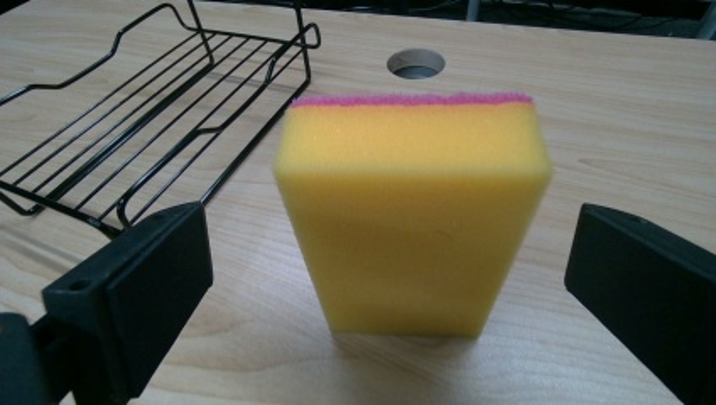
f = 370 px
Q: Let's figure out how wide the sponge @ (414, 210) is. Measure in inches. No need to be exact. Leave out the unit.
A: 3
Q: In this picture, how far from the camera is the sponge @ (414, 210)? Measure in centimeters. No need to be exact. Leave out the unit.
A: 10
